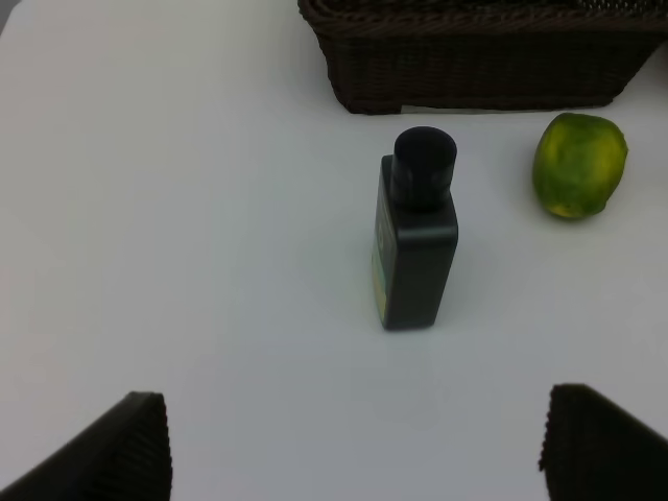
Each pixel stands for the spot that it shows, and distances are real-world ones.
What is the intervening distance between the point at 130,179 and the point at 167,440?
0.40m

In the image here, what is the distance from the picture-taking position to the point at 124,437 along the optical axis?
100 mm

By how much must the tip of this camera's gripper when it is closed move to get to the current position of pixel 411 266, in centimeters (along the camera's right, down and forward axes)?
(3.7, -2.3, 22.7)

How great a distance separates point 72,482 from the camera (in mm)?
87

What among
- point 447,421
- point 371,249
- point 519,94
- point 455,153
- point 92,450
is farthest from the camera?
point 519,94

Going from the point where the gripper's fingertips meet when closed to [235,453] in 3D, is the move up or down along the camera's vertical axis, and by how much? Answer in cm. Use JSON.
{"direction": "down", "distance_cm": 8.4}

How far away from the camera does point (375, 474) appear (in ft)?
1.17

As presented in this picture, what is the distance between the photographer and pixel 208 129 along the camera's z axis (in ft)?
1.71

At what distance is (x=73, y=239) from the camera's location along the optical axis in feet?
1.48

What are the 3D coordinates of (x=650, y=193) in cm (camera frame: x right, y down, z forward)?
(23.6, -4.6, 48.6)

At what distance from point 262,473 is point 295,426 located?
3.2cm

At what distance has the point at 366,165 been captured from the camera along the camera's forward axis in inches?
19.68

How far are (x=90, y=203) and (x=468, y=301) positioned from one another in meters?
0.28

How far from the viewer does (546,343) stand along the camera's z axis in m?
0.41

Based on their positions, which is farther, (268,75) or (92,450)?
(268,75)

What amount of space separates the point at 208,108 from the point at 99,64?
4.54 inches

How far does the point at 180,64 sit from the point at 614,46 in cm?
35.8

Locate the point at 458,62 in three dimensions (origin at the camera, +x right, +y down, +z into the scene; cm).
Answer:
(9.0, -14.4, 47.9)

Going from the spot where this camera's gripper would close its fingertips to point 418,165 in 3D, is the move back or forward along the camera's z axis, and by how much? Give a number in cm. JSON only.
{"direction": "forward", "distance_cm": 19.1}

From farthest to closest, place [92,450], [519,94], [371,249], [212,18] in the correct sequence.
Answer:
[212,18]
[519,94]
[371,249]
[92,450]

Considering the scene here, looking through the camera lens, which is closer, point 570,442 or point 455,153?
point 570,442

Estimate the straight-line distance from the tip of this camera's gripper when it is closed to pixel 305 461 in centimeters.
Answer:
25.4

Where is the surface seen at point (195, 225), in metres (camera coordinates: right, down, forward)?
(-0.105, -0.020, 0.461)

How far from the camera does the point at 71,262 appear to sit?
440 millimetres

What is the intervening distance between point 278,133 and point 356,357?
0.697 feet

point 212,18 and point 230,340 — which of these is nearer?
point 230,340

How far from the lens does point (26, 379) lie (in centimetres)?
38.8
